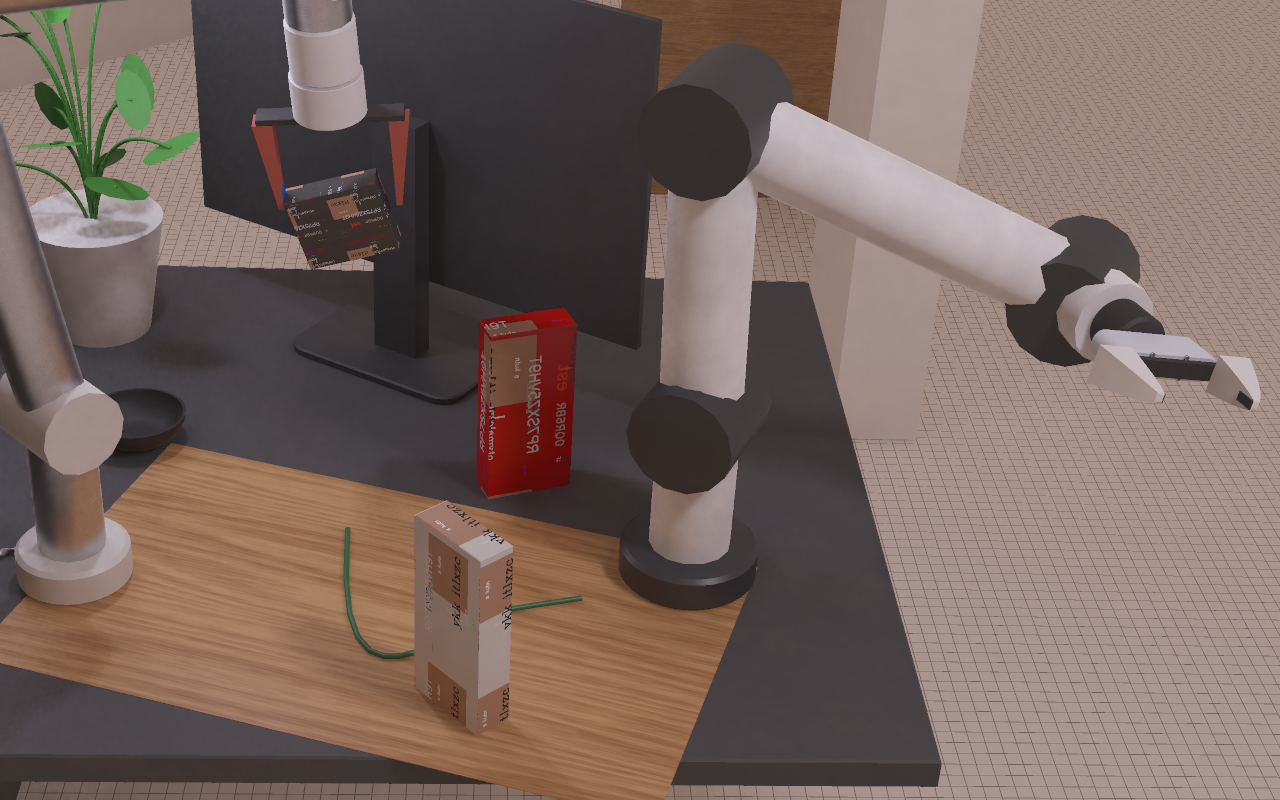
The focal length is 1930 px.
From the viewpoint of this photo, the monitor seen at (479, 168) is 2.0 meters away.
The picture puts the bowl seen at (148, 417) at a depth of 2.0 meters.
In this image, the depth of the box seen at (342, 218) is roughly 1.8 meters.
